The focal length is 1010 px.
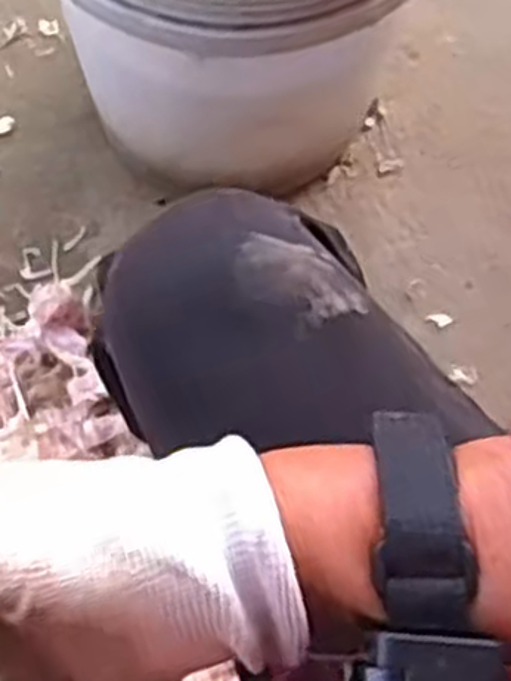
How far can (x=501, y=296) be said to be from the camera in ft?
3.188

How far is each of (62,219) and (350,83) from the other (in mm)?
310

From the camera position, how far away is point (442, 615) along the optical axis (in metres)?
0.297

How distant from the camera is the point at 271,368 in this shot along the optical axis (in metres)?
0.419

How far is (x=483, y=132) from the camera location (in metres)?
1.022

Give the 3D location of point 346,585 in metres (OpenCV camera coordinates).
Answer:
(0.024, 0.066, 0.295)

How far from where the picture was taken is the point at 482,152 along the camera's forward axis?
101.5 cm

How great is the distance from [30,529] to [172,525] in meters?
0.039

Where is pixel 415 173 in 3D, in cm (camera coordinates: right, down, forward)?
(15.8, -16.5, 99.4)

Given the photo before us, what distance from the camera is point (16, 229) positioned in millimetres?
941

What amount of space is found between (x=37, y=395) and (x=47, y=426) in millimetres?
44

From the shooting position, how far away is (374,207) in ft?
3.184

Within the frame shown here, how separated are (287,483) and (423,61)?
0.815 metres

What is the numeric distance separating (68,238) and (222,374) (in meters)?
0.551

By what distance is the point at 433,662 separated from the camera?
0.285 m

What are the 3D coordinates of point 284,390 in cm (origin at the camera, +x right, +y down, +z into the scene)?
(1.1, 1.9, 41.9)

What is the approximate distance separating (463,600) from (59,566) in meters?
0.111

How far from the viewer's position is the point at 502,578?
11.49 inches
